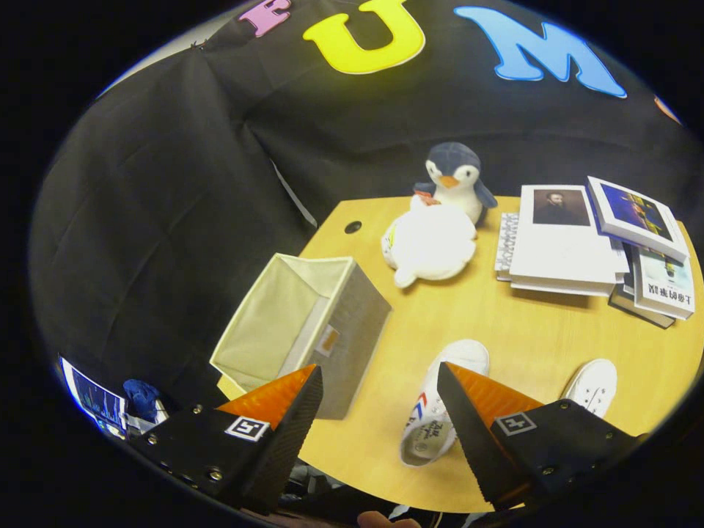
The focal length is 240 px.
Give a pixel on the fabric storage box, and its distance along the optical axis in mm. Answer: (302,326), 520 mm
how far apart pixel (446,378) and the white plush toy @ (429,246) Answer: about 299 mm
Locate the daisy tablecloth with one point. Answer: not visible
